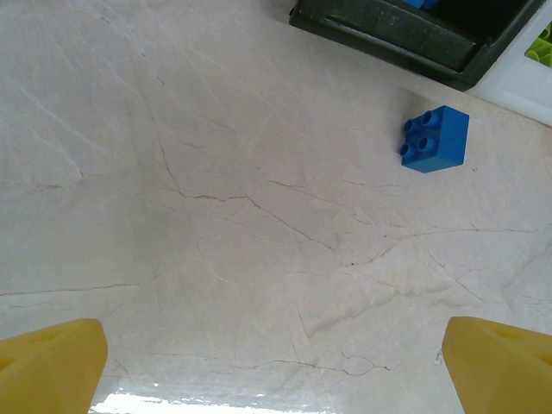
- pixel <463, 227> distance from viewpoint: 232 mm.
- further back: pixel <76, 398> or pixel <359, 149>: Pixel <359, 149>.
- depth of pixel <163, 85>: 177 mm.
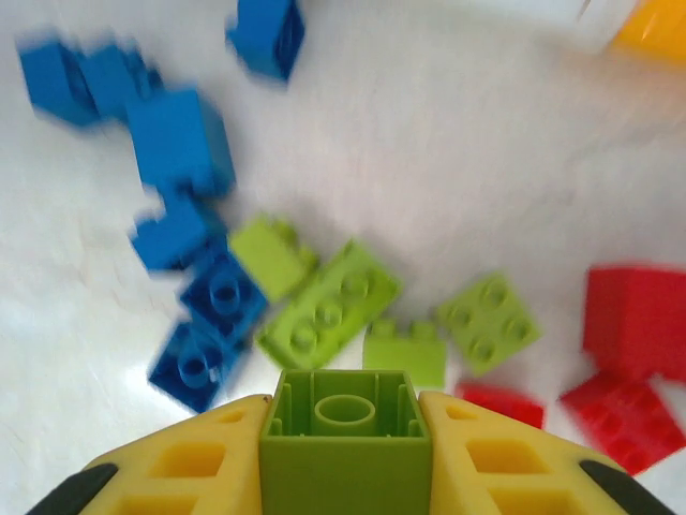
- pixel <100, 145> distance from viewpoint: 213 mm.
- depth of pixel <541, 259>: 188 mm.
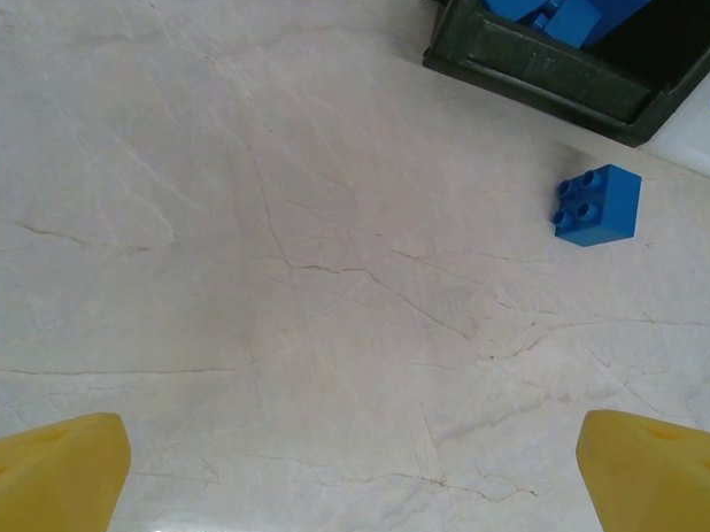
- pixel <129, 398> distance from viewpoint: 172 mm.
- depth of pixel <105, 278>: 174 mm.
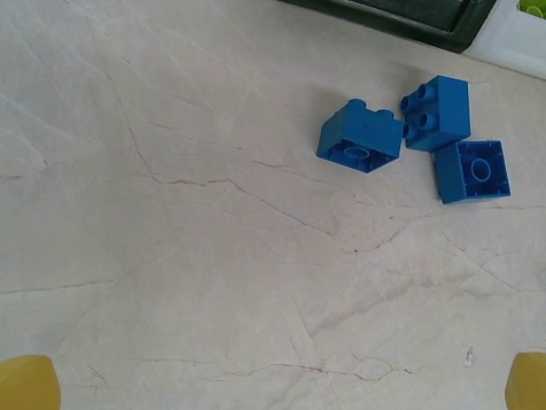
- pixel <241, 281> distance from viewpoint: 215 mm.
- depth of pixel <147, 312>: 200 mm.
